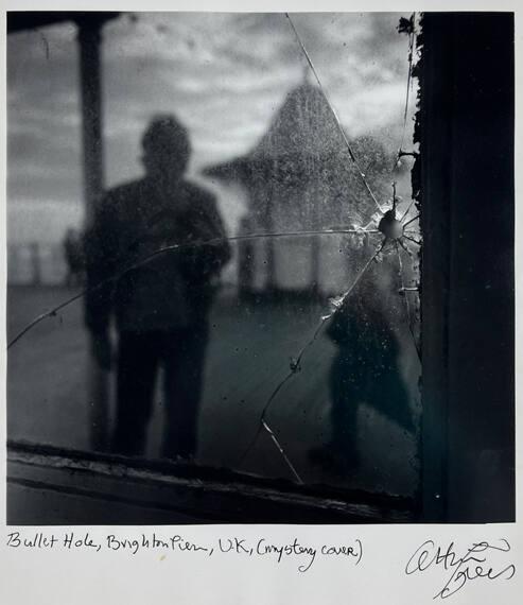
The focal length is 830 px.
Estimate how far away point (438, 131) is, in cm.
43.1
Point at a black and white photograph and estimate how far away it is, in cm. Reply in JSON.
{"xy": [260, 266], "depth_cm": 44.2}
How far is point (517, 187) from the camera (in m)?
0.431
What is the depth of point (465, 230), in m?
0.432
